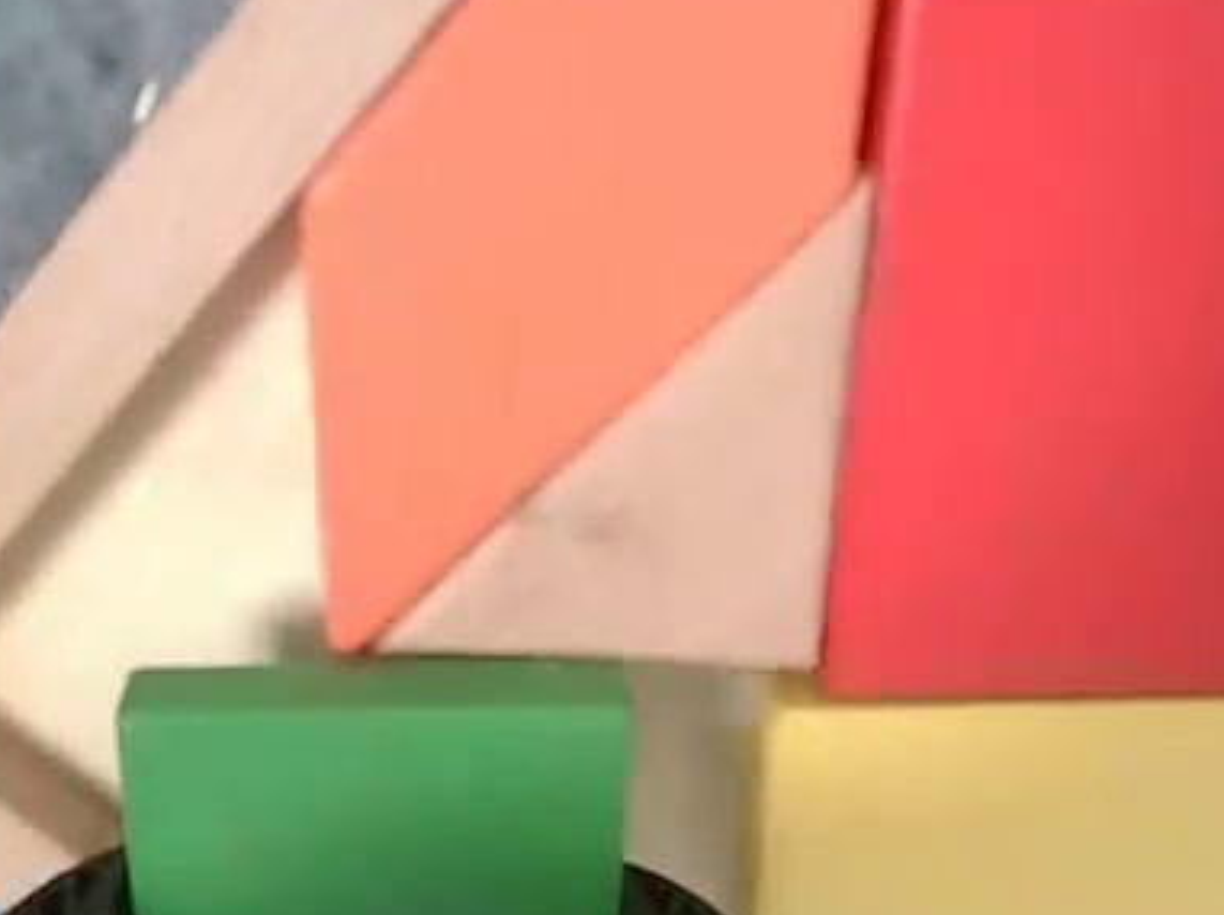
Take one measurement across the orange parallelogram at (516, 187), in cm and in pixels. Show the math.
True span ~ 2.6 cm
Edge pixels: (400, 78), (687, 349)
Span in the image = sqrt((687 - 400)**2 + (349 - 78)**2) = 395 px
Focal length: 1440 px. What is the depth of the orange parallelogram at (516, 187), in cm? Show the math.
Distance from the camera = focal length * true span / span in the image = 1440 * 2.6 / 395 = 9.5 cm
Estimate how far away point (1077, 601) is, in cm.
10.7
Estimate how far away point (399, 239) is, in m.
0.097
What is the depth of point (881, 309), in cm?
9.7
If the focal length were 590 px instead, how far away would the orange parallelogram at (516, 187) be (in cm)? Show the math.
Distance from the camera = focal length * true span / span in the image = 590 * 2.6 / 395 = 3.9 cm
